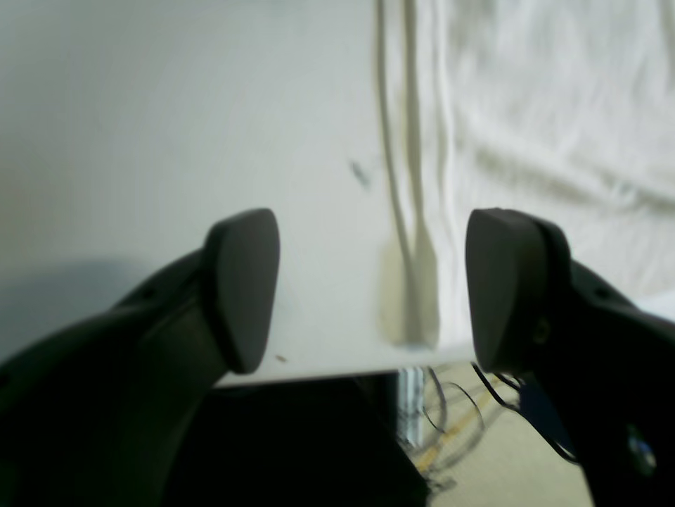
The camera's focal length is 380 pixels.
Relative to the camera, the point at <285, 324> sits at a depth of 169 millimeters.
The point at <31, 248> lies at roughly 155 millimeters from the camera.
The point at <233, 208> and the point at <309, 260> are 38 millimeters apart.
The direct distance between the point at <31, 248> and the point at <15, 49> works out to 74 millimeters.
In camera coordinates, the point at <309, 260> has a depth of 170 millimeters.
